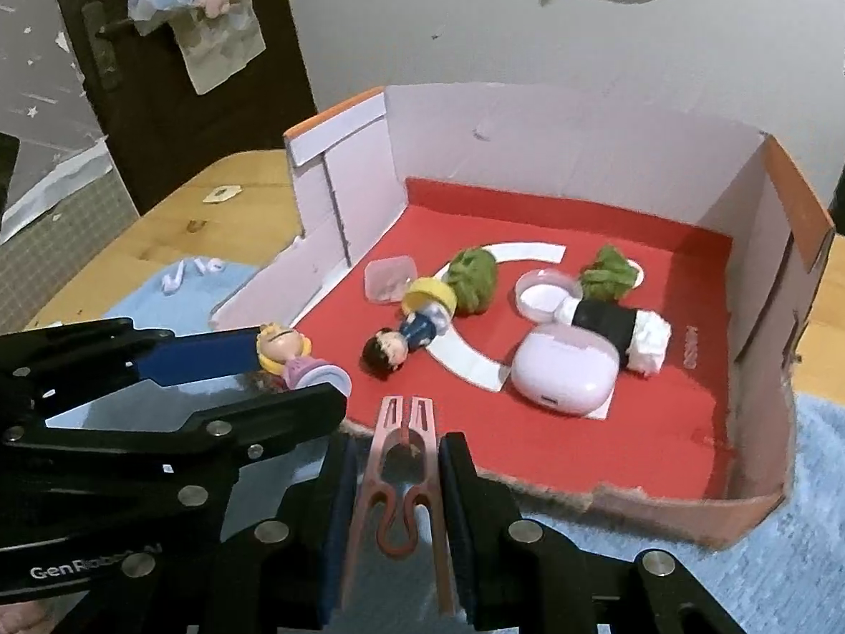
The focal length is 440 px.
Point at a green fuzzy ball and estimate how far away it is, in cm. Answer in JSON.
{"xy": [470, 276], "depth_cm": 24.5}
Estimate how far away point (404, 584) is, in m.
0.16
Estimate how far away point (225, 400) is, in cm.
25.1
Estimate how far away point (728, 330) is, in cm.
20.9
